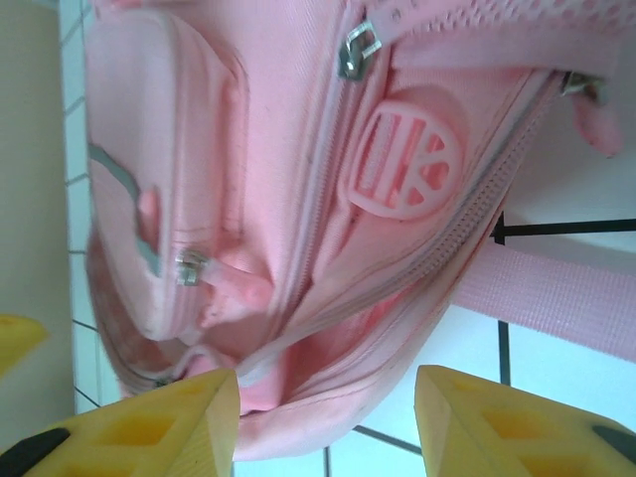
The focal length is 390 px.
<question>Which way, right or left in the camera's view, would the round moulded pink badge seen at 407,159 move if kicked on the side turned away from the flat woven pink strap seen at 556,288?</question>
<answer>Right.</answer>
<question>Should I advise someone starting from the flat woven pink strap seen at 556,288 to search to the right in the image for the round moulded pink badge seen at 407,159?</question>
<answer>No.</answer>
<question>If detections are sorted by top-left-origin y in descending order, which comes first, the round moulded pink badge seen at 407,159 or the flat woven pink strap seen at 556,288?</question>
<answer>The flat woven pink strap.</answer>
